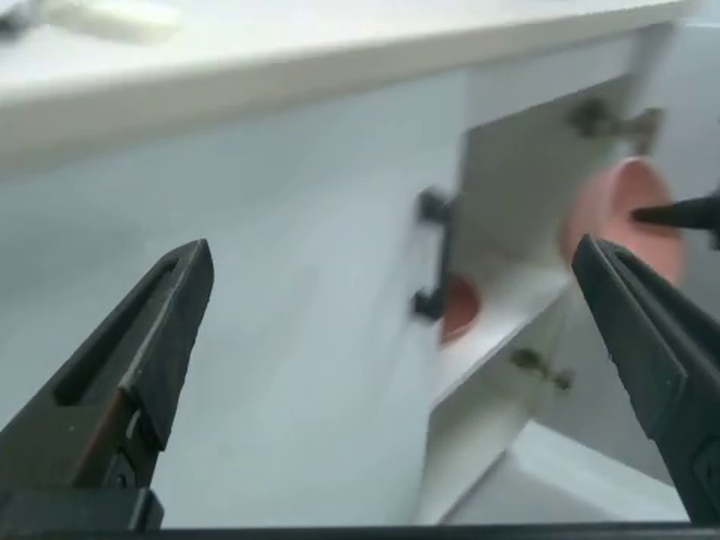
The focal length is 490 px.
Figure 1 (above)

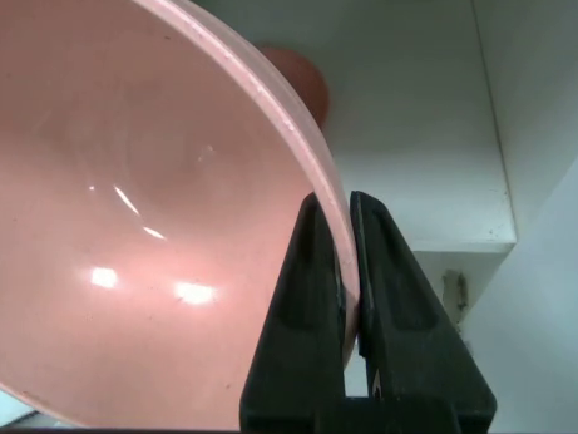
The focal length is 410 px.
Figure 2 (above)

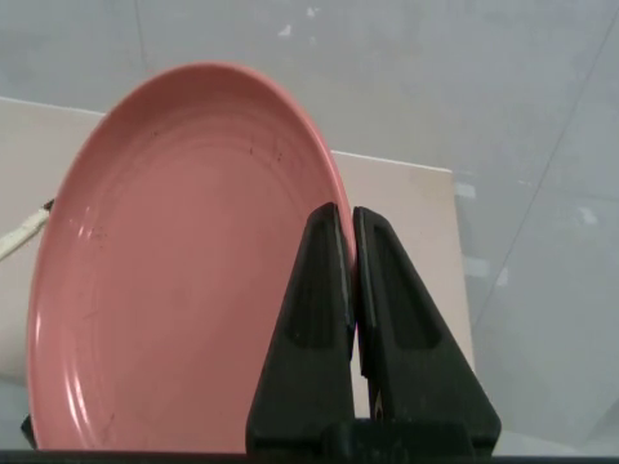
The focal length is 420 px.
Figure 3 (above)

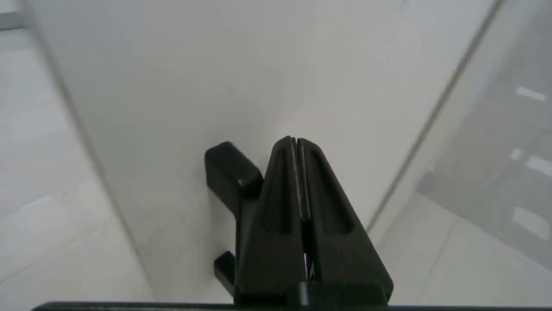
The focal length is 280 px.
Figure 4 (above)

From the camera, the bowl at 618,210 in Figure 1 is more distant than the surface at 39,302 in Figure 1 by 340 millimeters.
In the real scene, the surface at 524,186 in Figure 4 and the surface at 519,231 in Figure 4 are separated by 170 millimeters, point to point.
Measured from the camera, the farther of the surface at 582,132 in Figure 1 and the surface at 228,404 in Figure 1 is the surface at 582,132 in Figure 1.
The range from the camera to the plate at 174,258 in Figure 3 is 193 millimeters.
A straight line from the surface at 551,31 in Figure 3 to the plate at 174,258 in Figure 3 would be 707 millimeters long.
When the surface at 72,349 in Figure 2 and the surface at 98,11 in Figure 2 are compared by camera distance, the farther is the surface at 72,349 in Figure 2.
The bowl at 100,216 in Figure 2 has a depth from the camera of 165 millimeters.
